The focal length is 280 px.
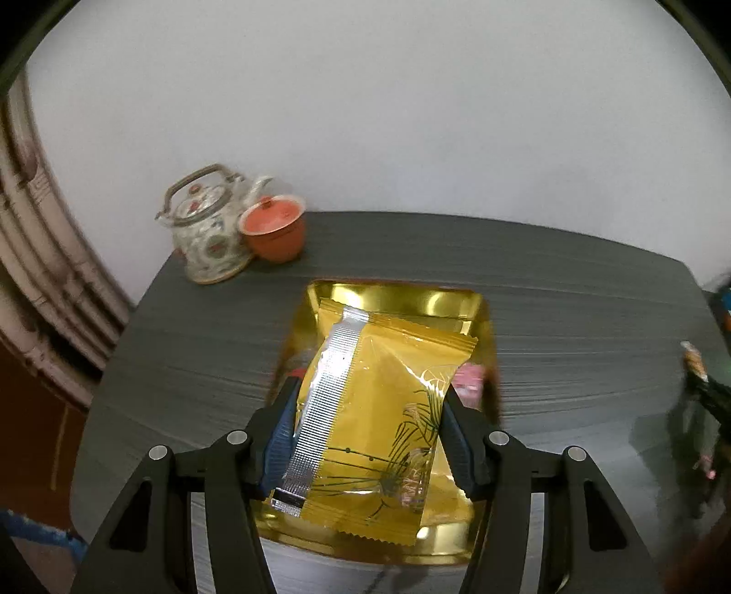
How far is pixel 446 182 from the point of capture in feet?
1.24

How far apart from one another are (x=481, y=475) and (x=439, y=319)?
23.6 cm

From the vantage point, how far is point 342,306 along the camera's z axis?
123 millimetres

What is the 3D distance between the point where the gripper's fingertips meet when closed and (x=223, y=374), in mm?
207

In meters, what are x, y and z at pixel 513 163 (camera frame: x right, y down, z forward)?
(0.214, -0.212, 0.334)

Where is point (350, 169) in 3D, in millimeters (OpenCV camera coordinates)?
(-24, -205, 382)

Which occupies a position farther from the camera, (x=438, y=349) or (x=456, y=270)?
(x=456, y=270)

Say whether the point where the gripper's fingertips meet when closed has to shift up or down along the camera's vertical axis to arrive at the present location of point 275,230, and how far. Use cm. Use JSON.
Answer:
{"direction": "up", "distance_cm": 12.6}

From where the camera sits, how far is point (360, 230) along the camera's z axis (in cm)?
40.3

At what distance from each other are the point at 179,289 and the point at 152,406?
0.18 m

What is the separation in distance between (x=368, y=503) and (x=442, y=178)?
407 mm

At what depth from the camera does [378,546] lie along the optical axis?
0.16m

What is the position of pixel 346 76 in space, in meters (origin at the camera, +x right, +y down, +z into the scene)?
(-0.026, -0.299, 0.273)

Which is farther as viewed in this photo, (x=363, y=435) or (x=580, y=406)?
(x=580, y=406)

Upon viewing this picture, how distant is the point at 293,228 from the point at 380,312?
0.479ft

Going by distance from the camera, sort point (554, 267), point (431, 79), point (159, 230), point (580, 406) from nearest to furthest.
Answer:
point (580, 406) < point (431, 79) < point (554, 267) < point (159, 230)

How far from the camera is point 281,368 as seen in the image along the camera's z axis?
8.68 inches

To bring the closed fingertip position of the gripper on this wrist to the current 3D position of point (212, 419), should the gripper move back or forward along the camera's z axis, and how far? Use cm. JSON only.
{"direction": "forward", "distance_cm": 10.5}

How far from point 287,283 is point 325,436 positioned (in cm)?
27.4

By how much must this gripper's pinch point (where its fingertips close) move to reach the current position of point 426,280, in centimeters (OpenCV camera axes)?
(7.3, -6.8, 20.5)

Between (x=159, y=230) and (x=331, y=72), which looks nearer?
(x=331, y=72)

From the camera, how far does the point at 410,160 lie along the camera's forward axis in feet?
1.18

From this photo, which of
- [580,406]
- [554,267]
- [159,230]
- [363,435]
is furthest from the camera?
[159,230]

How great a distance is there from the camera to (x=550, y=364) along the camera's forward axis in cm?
25.3

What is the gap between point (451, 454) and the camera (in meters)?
0.09

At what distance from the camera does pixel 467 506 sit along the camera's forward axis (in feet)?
0.50
